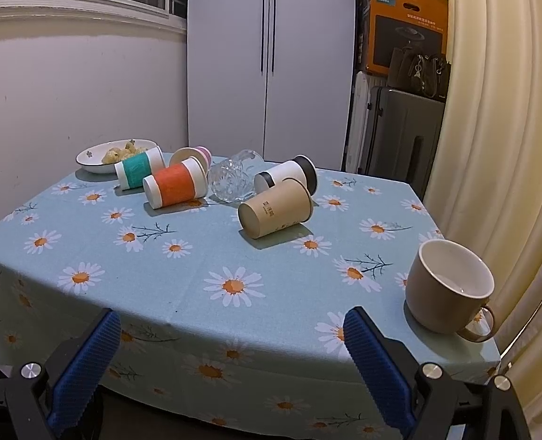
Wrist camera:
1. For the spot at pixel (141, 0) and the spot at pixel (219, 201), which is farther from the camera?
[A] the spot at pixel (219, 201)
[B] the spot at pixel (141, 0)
[B] the spot at pixel (141, 0)
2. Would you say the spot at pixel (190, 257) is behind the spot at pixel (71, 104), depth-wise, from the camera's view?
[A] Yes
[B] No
[B] No
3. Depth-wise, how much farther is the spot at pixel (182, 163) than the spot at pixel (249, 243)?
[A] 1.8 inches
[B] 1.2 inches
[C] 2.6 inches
[C] 2.6 inches
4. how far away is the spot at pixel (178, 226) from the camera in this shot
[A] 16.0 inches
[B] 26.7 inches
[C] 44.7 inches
[A] 16.0 inches
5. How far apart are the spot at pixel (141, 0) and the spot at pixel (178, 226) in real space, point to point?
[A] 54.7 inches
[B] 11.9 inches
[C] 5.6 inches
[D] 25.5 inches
[A] 54.7 inches
